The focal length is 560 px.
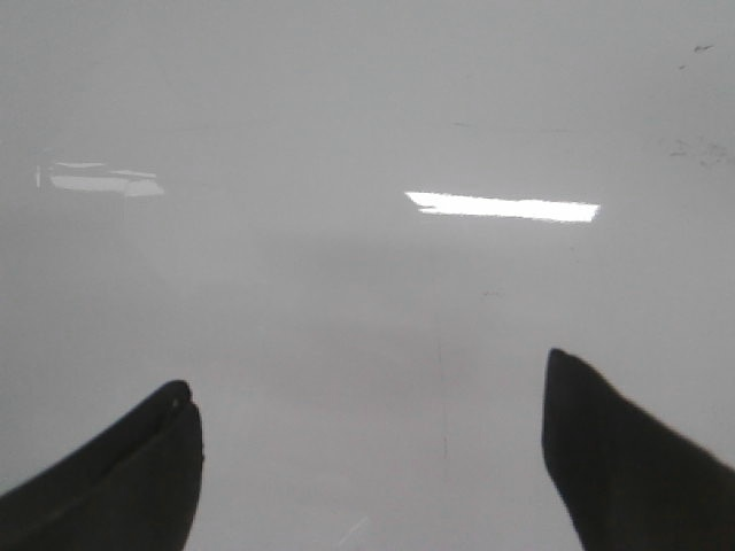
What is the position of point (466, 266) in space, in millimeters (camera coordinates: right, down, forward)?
(62, 3, 339)

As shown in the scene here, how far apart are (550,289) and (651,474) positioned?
0.265 metres

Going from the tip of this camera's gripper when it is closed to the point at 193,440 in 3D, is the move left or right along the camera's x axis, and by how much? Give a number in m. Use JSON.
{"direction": "left", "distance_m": 0.036}

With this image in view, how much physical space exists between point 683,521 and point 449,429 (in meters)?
0.288

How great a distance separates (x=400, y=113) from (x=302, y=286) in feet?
0.400

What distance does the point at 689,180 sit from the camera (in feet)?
1.046

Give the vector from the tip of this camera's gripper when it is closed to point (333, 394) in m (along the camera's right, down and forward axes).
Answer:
(-0.022, 0.052, 0.242)

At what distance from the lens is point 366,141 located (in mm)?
343

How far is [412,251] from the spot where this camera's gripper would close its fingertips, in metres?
0.232

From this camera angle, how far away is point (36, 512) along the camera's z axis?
0.070 meters

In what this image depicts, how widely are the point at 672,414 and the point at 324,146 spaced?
0.846 ft

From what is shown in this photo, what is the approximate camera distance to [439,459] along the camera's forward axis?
13.81 inches

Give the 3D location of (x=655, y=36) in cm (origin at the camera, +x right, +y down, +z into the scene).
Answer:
(16.1, -12.5, 31.5)

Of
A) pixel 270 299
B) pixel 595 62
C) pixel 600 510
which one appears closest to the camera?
pixel 600 510

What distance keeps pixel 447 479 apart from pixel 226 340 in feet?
0.538

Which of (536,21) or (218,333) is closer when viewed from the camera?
(536,21)

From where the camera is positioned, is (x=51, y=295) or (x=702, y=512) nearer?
(x=702, y=512)

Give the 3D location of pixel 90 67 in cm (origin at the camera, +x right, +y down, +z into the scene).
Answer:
(-17.6, -12.5, 36.6)

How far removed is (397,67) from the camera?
33.7cm

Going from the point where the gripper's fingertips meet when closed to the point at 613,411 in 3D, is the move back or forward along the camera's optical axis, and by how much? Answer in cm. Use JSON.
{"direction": "back", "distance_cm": 2.3}

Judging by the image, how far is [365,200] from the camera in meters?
0.346

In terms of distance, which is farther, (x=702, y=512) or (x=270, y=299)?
(x=270, y=299)

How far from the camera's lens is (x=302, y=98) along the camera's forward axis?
34.8cm

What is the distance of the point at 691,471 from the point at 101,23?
398 mm

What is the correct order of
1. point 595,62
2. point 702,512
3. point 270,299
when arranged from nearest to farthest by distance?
point 702,512, point 595,62, point 270,299

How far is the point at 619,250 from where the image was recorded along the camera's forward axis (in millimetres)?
326

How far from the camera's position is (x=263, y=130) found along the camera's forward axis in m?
0.353
